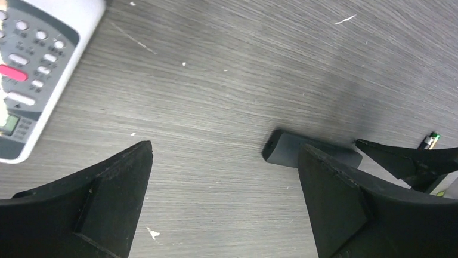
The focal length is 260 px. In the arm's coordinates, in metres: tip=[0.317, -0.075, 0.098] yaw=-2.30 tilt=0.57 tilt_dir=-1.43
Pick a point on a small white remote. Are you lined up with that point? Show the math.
Small white remote: pixel (41, 7)
Where the gripper would land: (186, 96)
Offset right in the picture ≈ -0.084 m
Offset up in the picture ≈ 0.073 m
Picture right, in the arm's axes = (cos(yaw), sin(yaw)) = (cos(-2.30), sin(-2.30)) = (-0.666, -0.746)
Picture up, in the arm's axes = (-sin(yaw), cos(yaw)) = (0.746, -0.666)
Move = offset right × picture right + offset up × picture up = -0.084 × (-0.666, -0.746) + 0.073 × (0.746, -0.666) = (0.110, 0.014) m
Goal = tip + move = (0.317, -0.075) + (0.110, 0.014) = (0.427, -0.061) m
Length of the move = √(0.110² + 0.014²) = 0.111 m
Lined up (within 0.02 m)? 0.111 ≥ 0.02, so no
